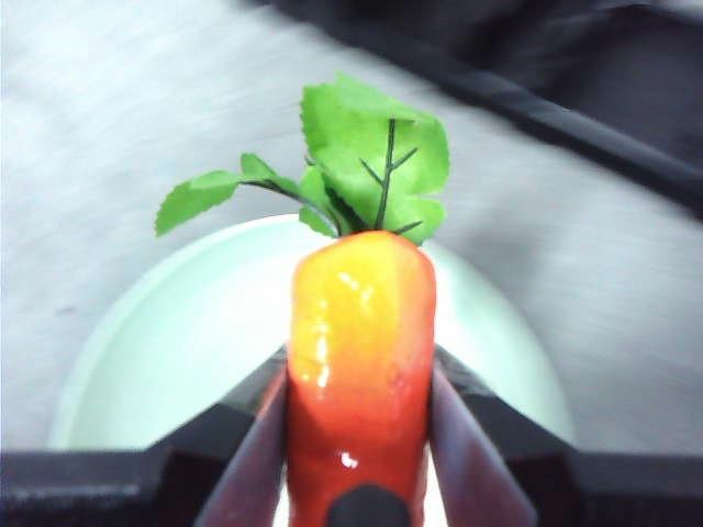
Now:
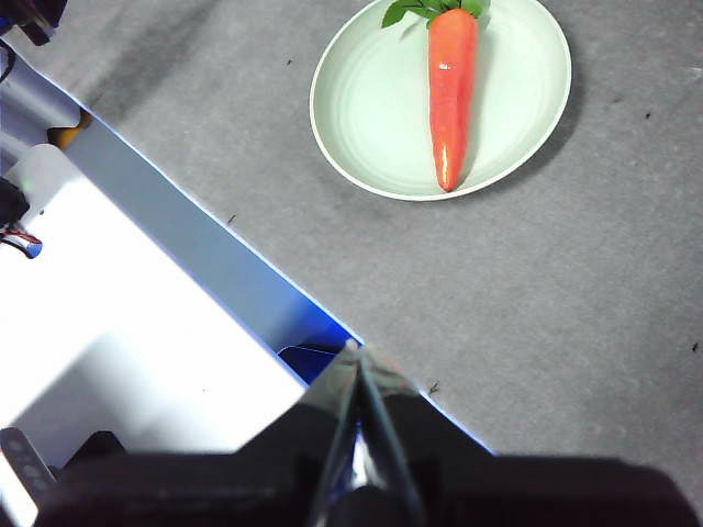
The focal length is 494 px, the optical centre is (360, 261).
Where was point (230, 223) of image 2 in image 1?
out of view
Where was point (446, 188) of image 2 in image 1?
out of view
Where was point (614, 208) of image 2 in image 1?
out of view
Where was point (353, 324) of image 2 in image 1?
out of view
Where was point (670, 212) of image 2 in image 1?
out of view
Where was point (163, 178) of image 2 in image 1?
out of view
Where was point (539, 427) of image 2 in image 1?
out of view
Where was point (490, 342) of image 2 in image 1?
out of view
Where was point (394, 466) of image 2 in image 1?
on the gripper
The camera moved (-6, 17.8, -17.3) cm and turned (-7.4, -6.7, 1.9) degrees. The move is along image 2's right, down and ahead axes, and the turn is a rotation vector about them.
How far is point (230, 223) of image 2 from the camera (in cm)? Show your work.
Match in image 1: out of view, so can't triangulate
Depth: about 42.0 cm
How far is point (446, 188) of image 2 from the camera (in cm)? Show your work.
Match in image 1: out of view, so can't triangulate
Depth: about 35.8 cm
